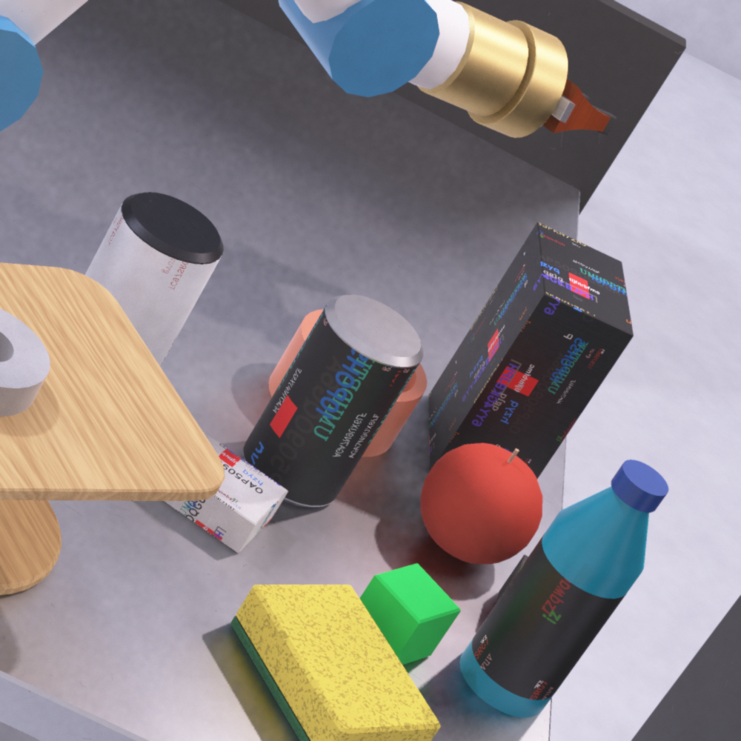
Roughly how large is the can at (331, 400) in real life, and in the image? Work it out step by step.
Real span ~ 12.6 cm
Edge pixels: (280, 484), (389, 307)
Span in the image = sqrt((389 - 280)**2 + (484 - 307)**2) = 208 px
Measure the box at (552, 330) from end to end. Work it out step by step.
Real span ~ 15.1 cm
Edge pixels: (482, 442), (601, 253)
Span in the image = sqrt((601 - 482)**2 + (442 - 253)**2) = 223 px
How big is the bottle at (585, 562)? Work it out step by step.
Real span ~ 17.2 cm
Edge pixels: (487, 703), (652, 467)
Span in the image = sqrt((652 - 487)**2 + (703 - 467)**2) = 288 px
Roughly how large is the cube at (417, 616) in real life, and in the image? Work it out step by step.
Real span ~ 5.5 cm
Edge pixels: (388, 571), (437, 646)
Span in the image = sqrt((437 - 388)**2 + (646 - 571)**2) = 90 px
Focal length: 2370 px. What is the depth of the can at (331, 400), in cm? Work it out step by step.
Distance from the camera = focal length * real span / span in the image = 2370 * 12.6 / 208 = 143.6 cm
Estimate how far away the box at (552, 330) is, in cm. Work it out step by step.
Distance from the camera = focal length * real span / span in the image = 2370 * 15.1 / 223 = 160.5 cm
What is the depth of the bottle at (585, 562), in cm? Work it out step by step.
Distance from the camera = focal length * real span / span in the image = 2370 * 17.2 / 288 = 141.5 cm
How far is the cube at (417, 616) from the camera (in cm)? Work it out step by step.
Distance from the camera = focal length * real span / span in the image = 2370 * 5.5 / 90 = 144.8 cm
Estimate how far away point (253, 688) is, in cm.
128.9
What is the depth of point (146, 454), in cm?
122.5
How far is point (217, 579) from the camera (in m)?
1.353
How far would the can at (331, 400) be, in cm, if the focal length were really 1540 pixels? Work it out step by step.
Distance from the camera = focal length * real span / span in the image = 1540 * 12.6 / 208 = 93.3 cm
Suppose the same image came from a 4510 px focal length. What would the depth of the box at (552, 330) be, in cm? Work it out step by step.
Distance from the camera = focal length * real span / span in the image = 4510 * 15.1 / 223 = 305.4 cm
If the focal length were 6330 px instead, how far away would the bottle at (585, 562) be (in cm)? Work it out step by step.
Distance from the camera = focal length * real span / span in the image = 6330 * 17.2 / 288 = 378.0 cm
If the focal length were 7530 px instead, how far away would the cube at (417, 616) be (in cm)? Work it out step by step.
Distance from the camera = focal length * real span / span in the image = 7530 * 5.5 / 90 = 460.2 cm
